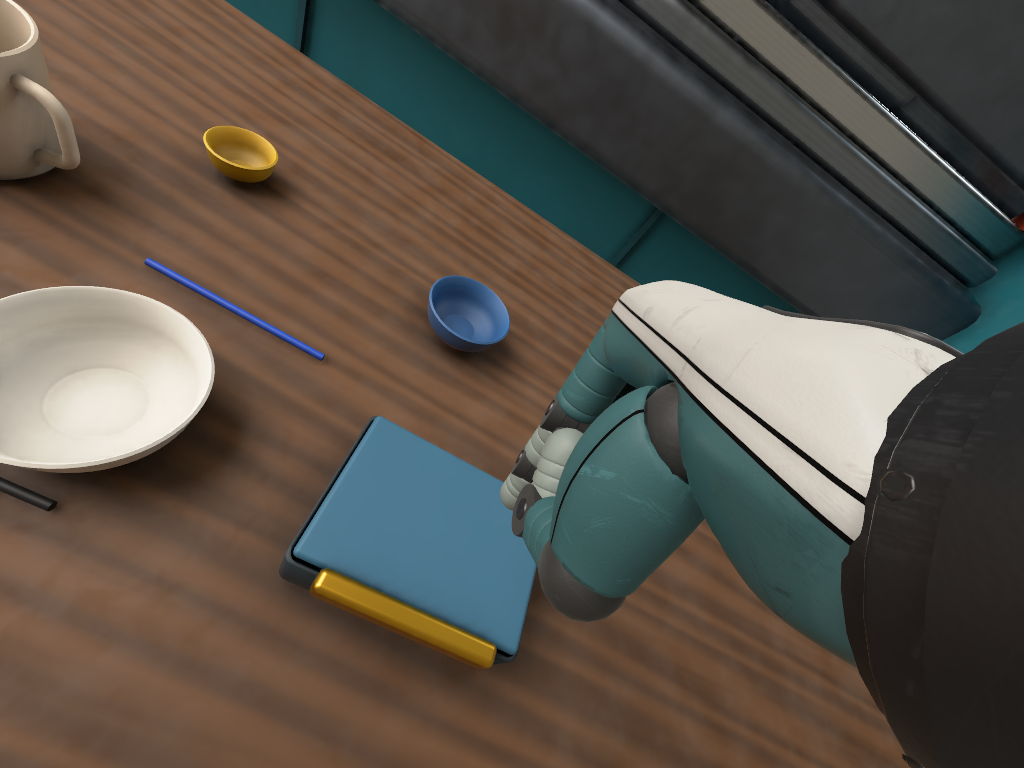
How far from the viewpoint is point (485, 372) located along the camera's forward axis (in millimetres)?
531

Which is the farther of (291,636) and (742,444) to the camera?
(291,636)

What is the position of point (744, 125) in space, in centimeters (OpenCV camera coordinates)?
(44.1, -49.0, 85.3)

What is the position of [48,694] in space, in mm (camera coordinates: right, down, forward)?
(-256, 172, 249)

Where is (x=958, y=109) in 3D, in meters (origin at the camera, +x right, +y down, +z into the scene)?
(0.773, -0.475, 0.780)

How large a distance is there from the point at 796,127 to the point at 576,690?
106.8 centimetres

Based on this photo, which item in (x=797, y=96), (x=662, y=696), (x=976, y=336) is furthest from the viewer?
(x=976, y=336)

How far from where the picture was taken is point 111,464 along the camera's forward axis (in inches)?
11.15

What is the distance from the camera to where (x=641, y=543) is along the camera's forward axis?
0.090 meters

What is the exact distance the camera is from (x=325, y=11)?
3.207 ft

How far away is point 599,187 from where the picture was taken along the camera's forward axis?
108.6 centimetres

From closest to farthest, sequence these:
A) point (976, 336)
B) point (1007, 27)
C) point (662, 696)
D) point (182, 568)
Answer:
point (182, 568) → point (662, 696) → point (1007, 27) → point (976, 336)

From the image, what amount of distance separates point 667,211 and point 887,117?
0.448 meters

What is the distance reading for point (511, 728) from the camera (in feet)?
1.140

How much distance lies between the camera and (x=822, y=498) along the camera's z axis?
0.053 m

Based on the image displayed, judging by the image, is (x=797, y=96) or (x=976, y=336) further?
(x=976, y=336)

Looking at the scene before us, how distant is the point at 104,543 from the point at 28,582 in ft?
0.120

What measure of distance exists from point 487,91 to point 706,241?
59.6 centimetres

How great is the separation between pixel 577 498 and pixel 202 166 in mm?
594

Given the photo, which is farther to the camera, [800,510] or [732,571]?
[732,571]

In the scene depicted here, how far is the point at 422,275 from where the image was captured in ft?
1.863

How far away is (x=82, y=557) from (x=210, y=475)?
3.22 inches

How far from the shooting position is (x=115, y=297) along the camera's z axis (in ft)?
1.084
